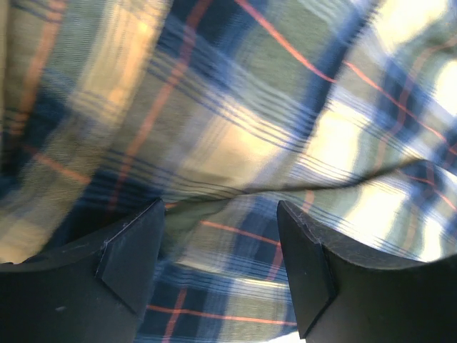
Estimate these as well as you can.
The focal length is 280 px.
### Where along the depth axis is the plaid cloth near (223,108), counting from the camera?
13.7 centimeters

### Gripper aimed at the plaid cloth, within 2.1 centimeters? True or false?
false

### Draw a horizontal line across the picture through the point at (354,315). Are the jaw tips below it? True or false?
false

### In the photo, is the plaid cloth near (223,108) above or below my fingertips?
above

